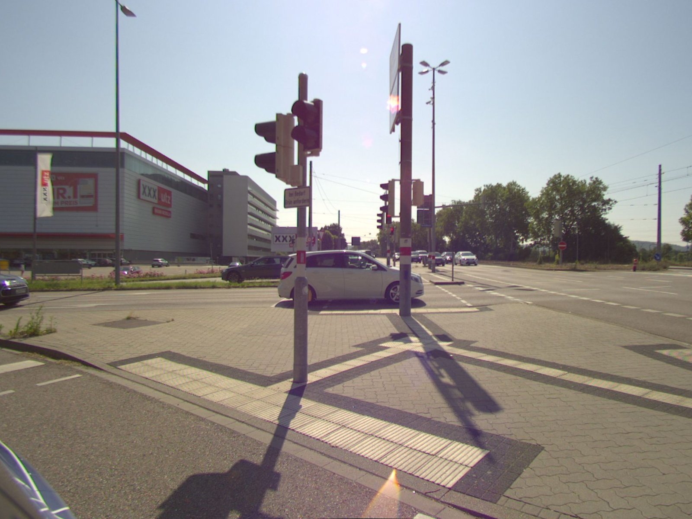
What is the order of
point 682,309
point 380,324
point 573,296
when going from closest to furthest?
point 380,324
point 682,309
point 573,296

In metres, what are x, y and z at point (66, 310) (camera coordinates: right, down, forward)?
(-7.63, 1.35, 12.22)

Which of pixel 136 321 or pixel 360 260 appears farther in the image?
pixel 360 260

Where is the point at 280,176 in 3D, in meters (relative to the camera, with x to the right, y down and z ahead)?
(-0.74, -0.92, 4.99)

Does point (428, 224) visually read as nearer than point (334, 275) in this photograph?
No

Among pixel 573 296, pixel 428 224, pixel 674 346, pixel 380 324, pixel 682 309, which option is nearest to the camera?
pixel 674 346

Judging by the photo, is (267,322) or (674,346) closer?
(674,346)

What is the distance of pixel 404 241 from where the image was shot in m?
10.1

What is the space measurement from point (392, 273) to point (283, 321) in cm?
410

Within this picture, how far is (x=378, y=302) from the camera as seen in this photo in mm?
12276

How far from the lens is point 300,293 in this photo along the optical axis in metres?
12.3

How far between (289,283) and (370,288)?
226cm

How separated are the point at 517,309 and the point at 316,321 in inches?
184

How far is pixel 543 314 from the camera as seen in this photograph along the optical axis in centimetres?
915

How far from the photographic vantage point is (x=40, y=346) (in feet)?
23.3

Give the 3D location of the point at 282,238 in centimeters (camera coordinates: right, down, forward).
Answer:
(-1096, -348, 7525)

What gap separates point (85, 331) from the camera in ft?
26.8

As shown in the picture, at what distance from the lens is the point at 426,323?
8.89 metres

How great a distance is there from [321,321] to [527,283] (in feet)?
41.0

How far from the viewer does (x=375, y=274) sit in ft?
40.2

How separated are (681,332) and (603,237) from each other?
2585 inches

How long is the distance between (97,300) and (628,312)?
15.2 metres

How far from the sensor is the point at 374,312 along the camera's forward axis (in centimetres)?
1070
